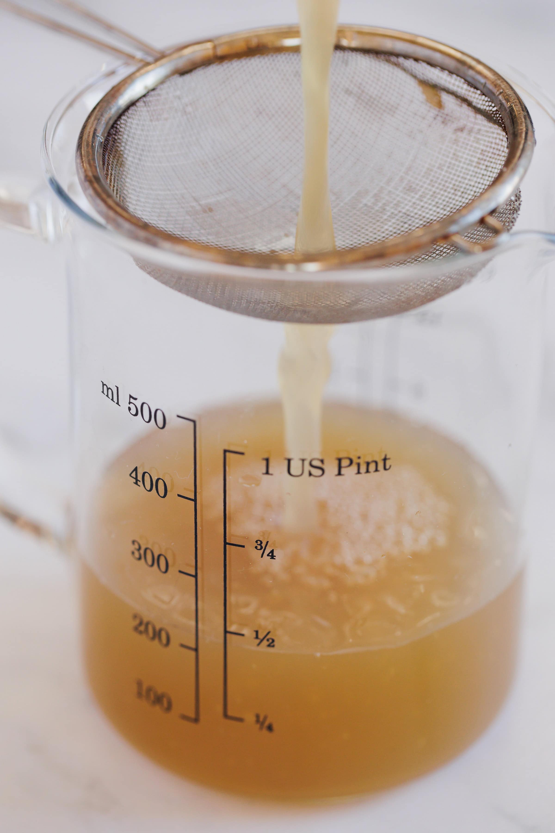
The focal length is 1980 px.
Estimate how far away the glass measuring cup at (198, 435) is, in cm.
42.6
